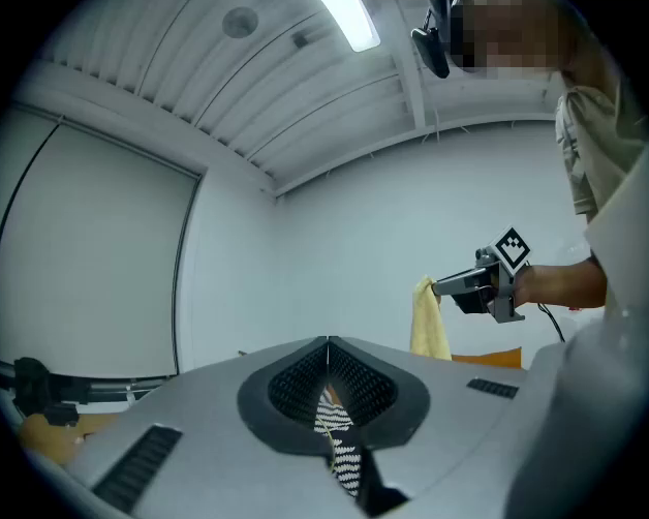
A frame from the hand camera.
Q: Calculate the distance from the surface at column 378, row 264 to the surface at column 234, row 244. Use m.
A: 1.487 meters.
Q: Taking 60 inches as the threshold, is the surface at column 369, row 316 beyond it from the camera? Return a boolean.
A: False
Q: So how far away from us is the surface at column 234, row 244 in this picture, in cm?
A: 153.1 centimeters.
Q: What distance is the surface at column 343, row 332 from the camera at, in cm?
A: 138.8 centimeters.
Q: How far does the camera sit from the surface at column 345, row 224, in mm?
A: 1615 millimeters.
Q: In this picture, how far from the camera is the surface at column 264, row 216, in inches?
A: 77.4 inches.
